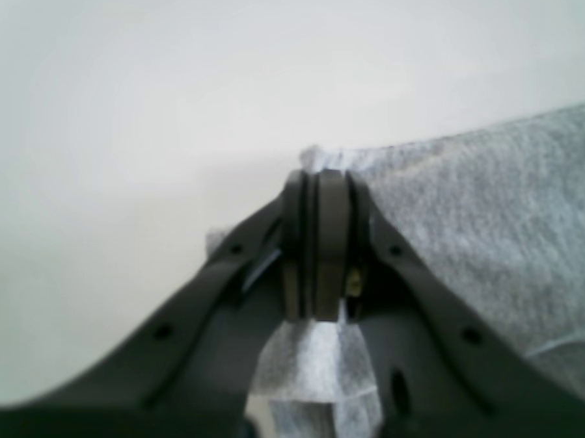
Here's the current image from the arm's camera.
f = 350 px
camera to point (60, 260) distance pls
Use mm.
149 mm
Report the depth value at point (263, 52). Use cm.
13.6 cm
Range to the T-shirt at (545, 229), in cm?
12.3 cm
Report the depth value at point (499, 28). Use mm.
126 mm
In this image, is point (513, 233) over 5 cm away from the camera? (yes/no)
yes
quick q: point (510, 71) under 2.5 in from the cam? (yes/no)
no
